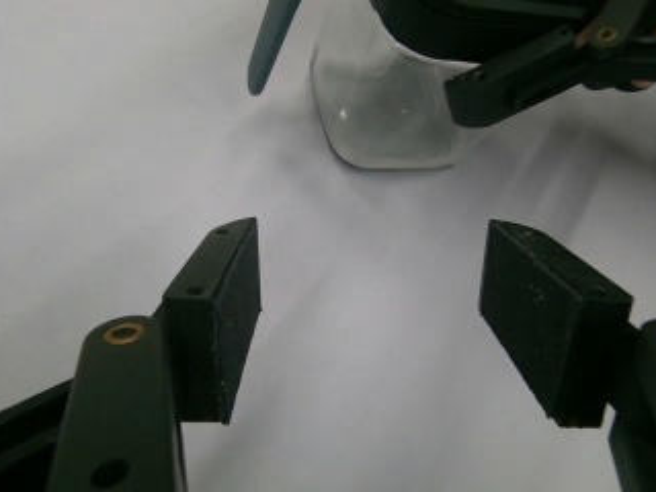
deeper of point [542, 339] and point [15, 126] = point [15, 126]
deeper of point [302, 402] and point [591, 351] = point [302, 402]
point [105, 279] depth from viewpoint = 15 cm
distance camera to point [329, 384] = 15 cm
